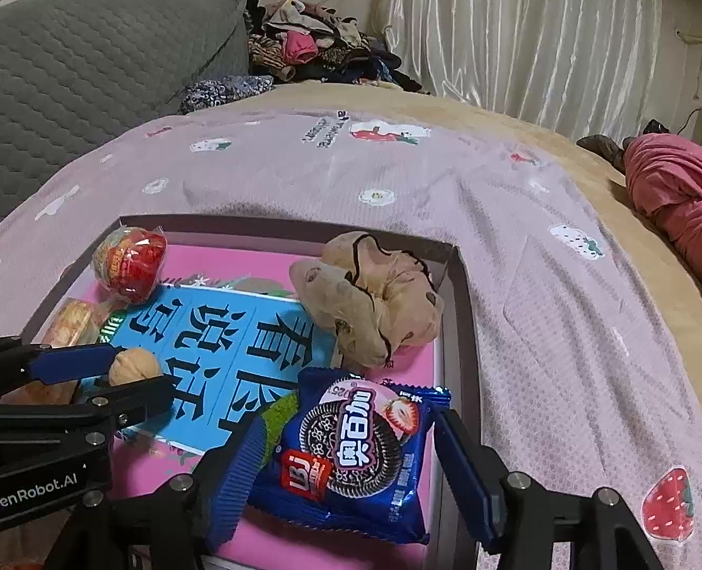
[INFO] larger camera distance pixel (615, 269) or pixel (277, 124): pixel (277, 124)
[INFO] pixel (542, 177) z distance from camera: 47 centimeters
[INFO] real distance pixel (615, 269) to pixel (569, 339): 18 centimeters
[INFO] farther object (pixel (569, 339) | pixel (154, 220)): pixel (154, 220)
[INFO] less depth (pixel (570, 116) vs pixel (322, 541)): pixel (322, 541)
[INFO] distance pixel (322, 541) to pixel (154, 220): 28 centimeters
